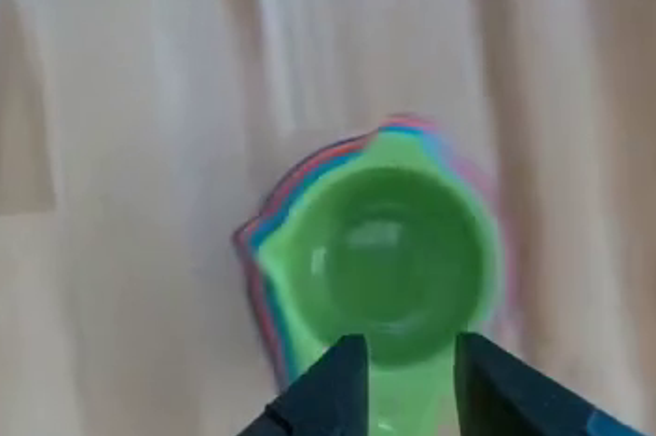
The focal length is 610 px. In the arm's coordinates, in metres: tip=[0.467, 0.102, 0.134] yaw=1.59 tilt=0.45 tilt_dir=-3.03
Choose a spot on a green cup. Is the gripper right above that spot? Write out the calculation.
Green cup: pixel (379, 259)
Going straight down, the gripper lands at: (405, 337)
Gap right in the picture ≈ -0.008 m
Gap up in the picture ≈ 0.025 m
Picture right, in the arm's axes = (cos(yaw), sin(yaw)) = (cos(1.59), sin(1.59)) = (-0.019, 1.000)
Picture up, in the arm's axes = (-sin(yaw), cos(yaw)) = (-1.000, -0.019)
Move = gap right × picture right + gap up × picture up = -0.008 × (-0.019, 1.000) + 0.025 × (-1.000, -0.019) = (-0.025, -0.008) m
Goal = tip + move = (0.467, 0.102) + (-0.025, -0.008) = (0.442, 0.094) m
Distance to move = √((-0.025)² + (-0.008)²) = 0.026 m
Lined up (within 0.02 m)? 0.026 ≥ 0.02, so no
